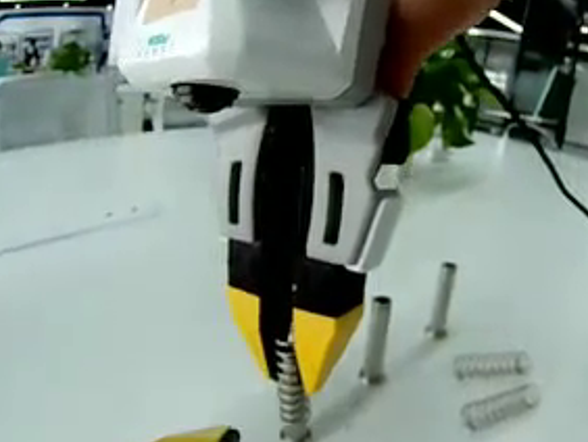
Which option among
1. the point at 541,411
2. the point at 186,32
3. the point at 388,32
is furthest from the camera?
the point at 541,411

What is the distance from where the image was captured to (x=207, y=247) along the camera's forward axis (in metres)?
0.451

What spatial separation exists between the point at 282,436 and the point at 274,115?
157mm

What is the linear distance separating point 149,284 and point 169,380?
129mm

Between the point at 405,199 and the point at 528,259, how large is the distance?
237 mm

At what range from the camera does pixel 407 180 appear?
31.04 inches

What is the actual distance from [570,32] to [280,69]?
7.107 ft

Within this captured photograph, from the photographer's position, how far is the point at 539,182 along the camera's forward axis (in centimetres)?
92.0

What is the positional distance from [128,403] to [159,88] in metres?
0.191

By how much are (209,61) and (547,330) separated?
0.341m

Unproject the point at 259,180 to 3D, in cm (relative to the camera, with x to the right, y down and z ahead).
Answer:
(-1.4, -1.6, 17.9)

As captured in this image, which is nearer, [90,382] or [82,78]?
[90,382]

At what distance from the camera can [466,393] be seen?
0.249 meters

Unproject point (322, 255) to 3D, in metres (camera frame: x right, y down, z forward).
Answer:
(0.010, 0.013, 0.162)

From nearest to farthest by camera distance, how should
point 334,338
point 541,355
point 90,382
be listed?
point 334,338 → point 90,382 → point 541,355

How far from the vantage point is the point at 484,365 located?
26.7cm

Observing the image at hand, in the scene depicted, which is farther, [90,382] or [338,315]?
[90,382]

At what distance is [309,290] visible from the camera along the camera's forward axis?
16.8cm

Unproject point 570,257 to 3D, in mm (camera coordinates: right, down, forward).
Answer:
(345, 45, 477)

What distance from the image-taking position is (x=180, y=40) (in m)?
0.102

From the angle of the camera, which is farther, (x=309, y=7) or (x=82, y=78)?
(x=82, y=78)

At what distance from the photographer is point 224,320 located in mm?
325

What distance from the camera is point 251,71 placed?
108 mm
